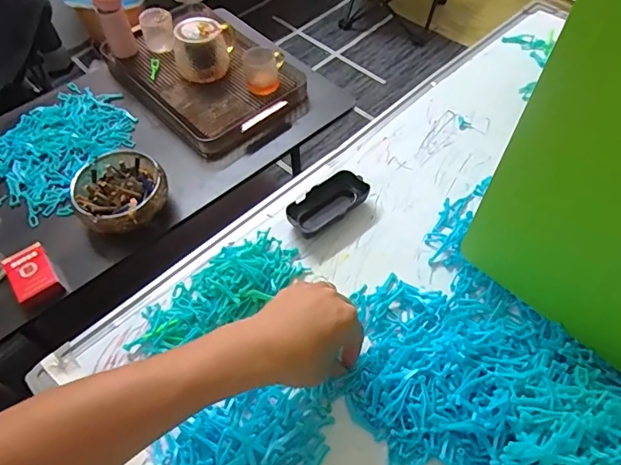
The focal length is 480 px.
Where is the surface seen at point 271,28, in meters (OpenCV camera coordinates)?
(-0.140, -0.738, 1.733)

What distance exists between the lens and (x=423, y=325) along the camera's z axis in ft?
1.68

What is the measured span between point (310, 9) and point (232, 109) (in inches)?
44.32

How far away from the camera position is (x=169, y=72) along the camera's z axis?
35.58 inches

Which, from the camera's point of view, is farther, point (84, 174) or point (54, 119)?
point (54, 119)

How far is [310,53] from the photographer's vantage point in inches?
65.12

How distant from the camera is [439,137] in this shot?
2.261 feet

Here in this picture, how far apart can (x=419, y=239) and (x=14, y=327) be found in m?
0.56

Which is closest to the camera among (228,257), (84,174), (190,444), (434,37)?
(190,444)

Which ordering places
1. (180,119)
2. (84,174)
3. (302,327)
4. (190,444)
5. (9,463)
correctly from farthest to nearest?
(180,119) > (84,174) > (190,444) > (302,327) > (9,463)

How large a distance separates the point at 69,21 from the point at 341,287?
145.5cm

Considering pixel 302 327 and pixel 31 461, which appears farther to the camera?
pixel 302 327

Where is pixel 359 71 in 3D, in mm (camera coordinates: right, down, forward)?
(165, -543, 1616)

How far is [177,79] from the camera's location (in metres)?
0.90

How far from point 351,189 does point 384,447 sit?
304 mm

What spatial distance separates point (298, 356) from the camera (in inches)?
15.22

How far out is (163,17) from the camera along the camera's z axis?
0.94 meters

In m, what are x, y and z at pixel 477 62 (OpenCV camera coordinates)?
(0.270, -0.275, 0.777)

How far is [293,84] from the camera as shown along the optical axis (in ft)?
2.92

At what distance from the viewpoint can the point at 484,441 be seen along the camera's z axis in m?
0.43

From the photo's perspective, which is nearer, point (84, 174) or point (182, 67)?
point (84, 174)

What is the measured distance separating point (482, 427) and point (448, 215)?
262 mm

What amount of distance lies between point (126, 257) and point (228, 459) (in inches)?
16.32
